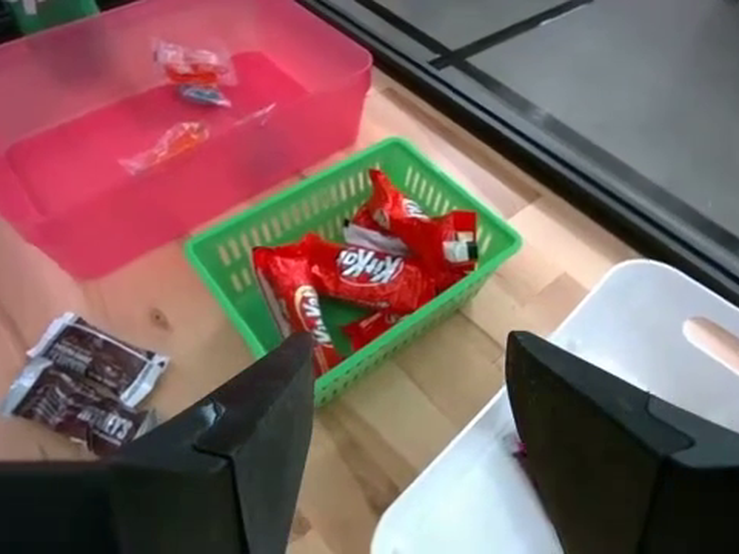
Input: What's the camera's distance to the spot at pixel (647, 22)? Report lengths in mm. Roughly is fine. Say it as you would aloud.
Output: Two thousand one hundred five millimetres.
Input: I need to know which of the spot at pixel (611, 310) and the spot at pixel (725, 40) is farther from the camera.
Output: The spot at pixel (725, 40).
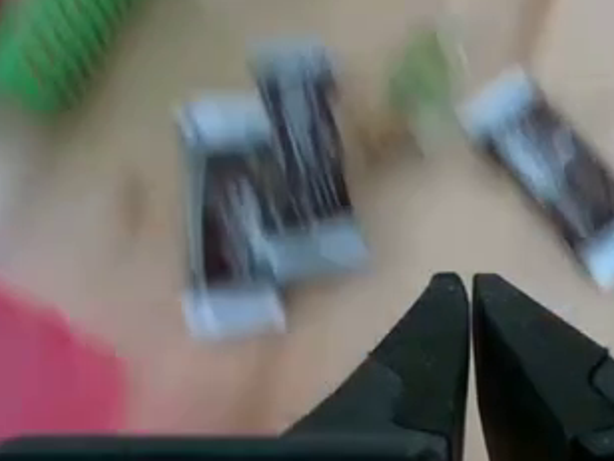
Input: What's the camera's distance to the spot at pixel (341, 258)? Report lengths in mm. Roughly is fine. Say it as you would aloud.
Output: Two hundred seventeen millimetres.
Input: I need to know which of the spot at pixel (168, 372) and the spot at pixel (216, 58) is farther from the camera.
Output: The spot at pixel (216, 58).
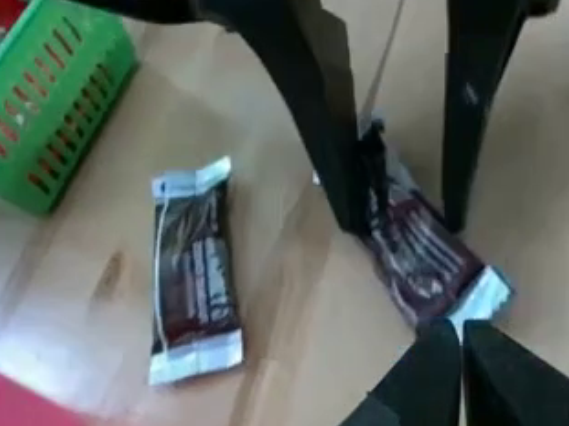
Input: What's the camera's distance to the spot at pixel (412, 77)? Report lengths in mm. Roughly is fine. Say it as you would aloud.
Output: Two hundred twenty-two millimetres.
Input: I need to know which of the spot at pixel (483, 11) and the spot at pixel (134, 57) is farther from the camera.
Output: The spot at pixel (134, 57).
